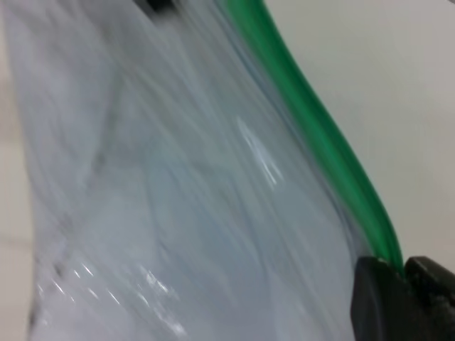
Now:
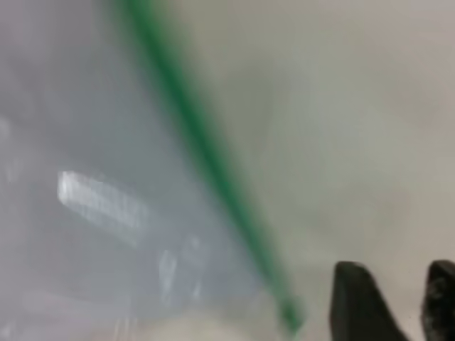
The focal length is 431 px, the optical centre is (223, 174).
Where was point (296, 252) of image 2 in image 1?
out of view
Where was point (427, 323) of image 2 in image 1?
on the gripper
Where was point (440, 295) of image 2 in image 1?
on the gripper
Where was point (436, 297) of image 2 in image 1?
on the gripper
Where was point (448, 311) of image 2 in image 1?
on the gripper
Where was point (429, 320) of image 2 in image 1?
on the gripper
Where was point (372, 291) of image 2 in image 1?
on the gripper
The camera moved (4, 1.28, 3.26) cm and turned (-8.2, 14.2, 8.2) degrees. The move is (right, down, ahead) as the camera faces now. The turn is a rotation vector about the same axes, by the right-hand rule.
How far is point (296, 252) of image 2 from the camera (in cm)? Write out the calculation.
Match in image 1: out of view, so can't triangulate
Depth by eye ~ 21.5 cm
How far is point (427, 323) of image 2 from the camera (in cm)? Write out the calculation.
Match in image 1: it moves with the camera, so can't triangulate
Depth by eye ~ 12.6 cm
